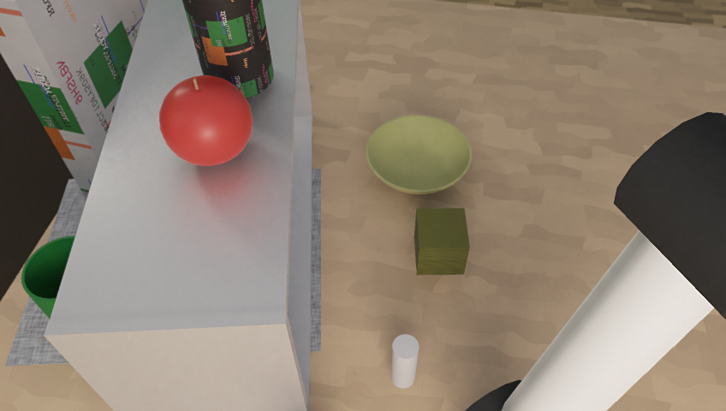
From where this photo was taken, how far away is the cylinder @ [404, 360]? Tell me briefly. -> 59.5 cm.
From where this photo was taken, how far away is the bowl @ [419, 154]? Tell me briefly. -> 85.6 cm.
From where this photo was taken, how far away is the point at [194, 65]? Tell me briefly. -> 64.5 cm.
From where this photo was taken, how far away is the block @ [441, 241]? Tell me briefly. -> 69.7 cm.
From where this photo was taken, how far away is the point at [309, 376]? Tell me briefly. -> 64.8 cm.
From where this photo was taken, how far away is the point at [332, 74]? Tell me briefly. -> 97.3 cm.
